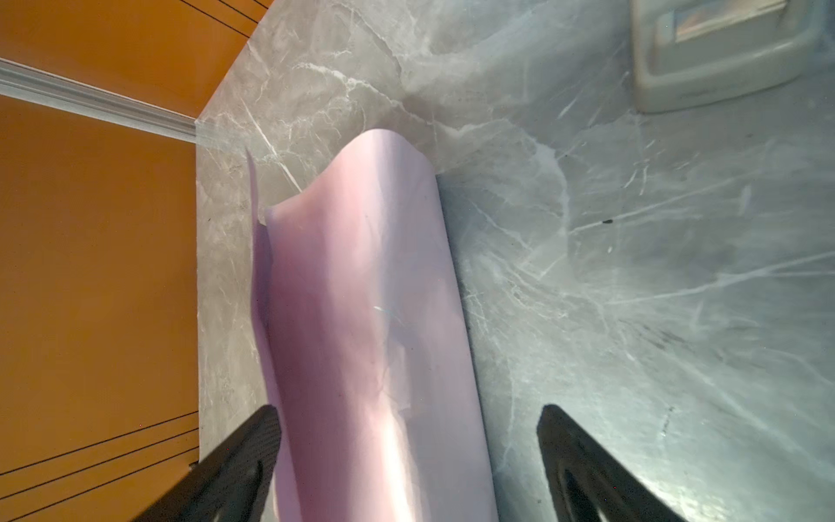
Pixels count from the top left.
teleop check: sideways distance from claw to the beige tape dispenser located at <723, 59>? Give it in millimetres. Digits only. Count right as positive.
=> 116
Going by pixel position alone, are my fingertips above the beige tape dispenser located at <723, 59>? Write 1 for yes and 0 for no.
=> 0
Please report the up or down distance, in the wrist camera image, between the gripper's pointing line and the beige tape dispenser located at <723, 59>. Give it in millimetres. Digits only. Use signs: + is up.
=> 98
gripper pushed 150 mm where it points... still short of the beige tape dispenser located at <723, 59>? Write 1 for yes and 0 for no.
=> 0
